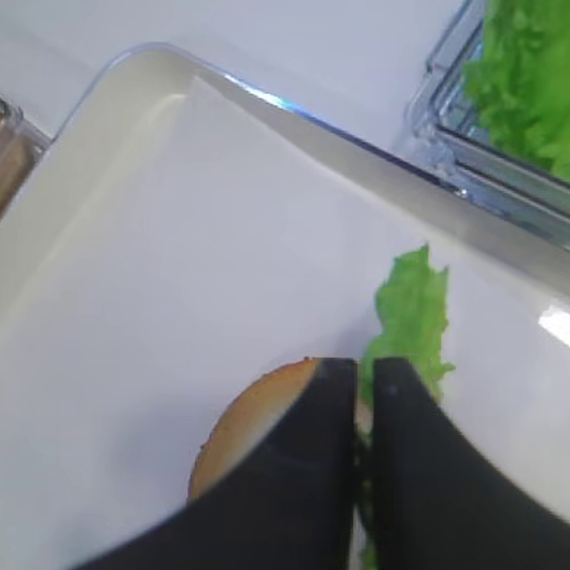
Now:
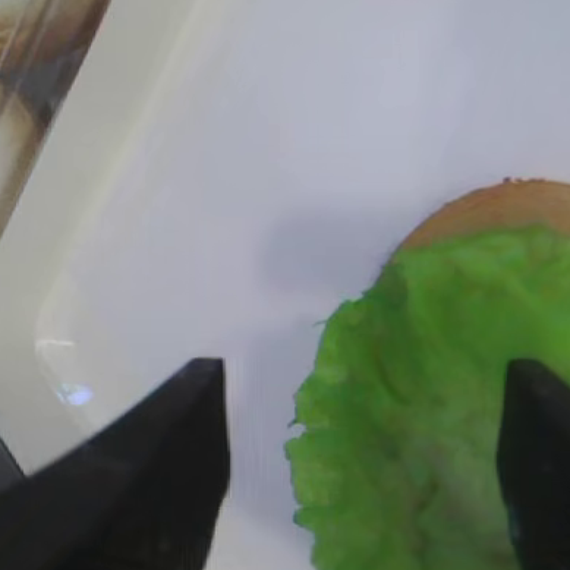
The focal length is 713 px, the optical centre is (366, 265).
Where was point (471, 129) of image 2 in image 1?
[283, 322]
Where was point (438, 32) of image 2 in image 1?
[262, 255]
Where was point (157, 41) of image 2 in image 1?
[38, 247]
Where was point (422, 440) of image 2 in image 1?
hidden
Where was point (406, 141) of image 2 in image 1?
[237, 329]
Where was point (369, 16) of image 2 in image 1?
[213, 240]
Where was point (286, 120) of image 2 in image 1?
[144, 312]
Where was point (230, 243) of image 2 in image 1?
[89, 409]
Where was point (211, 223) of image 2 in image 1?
[73, 393]
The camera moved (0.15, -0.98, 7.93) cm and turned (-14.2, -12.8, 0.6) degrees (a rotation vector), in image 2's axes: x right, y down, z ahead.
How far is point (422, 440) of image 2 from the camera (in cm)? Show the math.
In image 1: hidden, so can't triangulate
Estimated depth ≈ 17.4 cm
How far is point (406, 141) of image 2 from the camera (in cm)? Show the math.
In image 1: (237, 329)
Lens distortion: small
Corrected for the turn = (237, 329) rotated by (14.2, 12.8, -0.6) degrees = (398, 151)
Parallax in y = 151 − 141 = 10 px
Pixels from centre = 151 − 265 = -114 px
Depth = (focal length × move down − pixels from centre × move ahead) ÷ parallax = (713 × (-0.98) − (-114) × 7.93) ÷ 10 = (-698.74 − (-904.02)) ÷ 10 = 205.28 ÷ 10 = 20.5 cm
